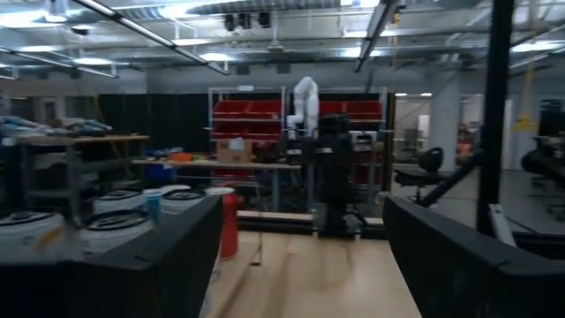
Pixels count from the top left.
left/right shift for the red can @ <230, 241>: 108 mm left
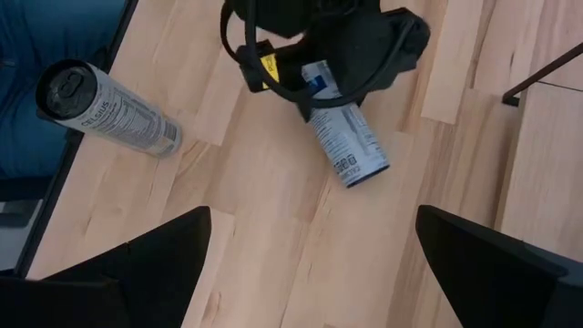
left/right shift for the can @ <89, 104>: 176 mm left
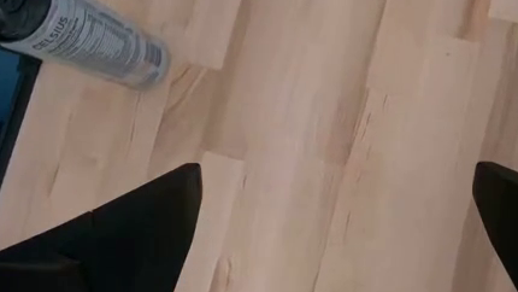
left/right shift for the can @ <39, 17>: 177 mm left
